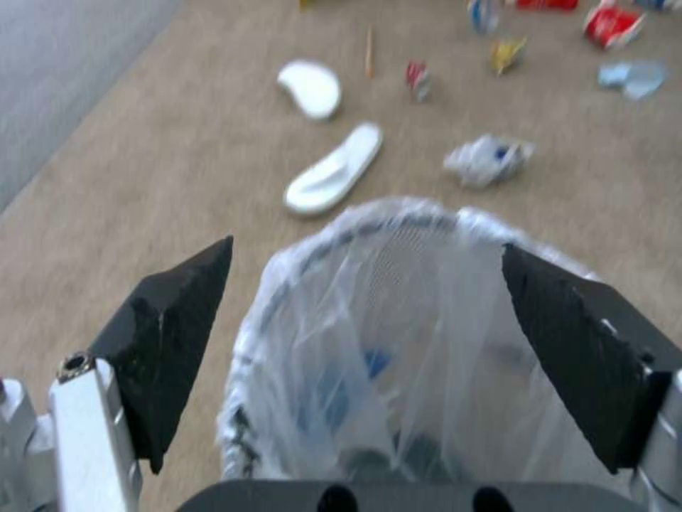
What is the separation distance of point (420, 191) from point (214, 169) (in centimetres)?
45.6

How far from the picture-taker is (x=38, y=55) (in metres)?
1.322

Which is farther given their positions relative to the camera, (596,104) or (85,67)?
(85,67)

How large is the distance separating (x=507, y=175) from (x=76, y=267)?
83.1cm

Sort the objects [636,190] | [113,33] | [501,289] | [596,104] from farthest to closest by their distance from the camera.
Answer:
[113,33] → [596,104] → [636,190] → [501,289]

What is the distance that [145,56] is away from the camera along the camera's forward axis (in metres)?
1.191

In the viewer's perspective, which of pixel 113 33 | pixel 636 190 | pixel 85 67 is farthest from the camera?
pixel 113 33

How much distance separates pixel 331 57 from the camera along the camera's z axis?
1.044 meters

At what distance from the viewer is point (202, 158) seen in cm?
81.5

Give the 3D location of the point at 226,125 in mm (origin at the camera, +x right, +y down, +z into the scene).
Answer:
(-290, -256, 885)

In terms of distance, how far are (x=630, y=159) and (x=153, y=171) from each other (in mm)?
1009

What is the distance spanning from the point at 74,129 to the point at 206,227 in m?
0.619

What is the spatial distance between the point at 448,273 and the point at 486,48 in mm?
903

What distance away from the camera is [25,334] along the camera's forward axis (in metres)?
0.577

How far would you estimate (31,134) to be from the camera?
983mm

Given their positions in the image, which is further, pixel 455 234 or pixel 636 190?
pixel 636 190

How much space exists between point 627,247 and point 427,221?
49.3 centimetres

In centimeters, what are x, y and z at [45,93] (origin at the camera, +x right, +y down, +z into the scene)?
(-97.2, -40.8, 112.6)

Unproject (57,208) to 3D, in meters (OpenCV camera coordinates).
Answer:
(-0.628, -0.084, 0.759)

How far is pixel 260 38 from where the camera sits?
1.182m

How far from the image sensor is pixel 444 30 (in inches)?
42.28

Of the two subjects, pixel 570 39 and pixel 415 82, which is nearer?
pixel 415 82

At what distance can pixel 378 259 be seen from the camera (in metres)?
0.276
